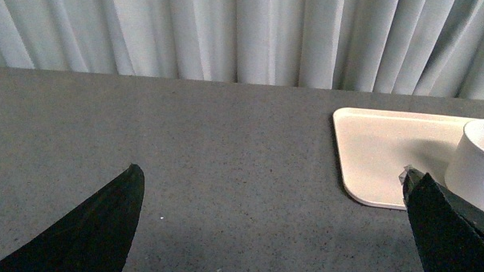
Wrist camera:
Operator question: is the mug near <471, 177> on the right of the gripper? Yep
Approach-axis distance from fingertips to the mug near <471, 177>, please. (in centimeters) 21.2 centimeters
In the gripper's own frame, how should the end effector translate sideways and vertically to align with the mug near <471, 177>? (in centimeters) 26.8 centimeters right, 19.2 centimeters down
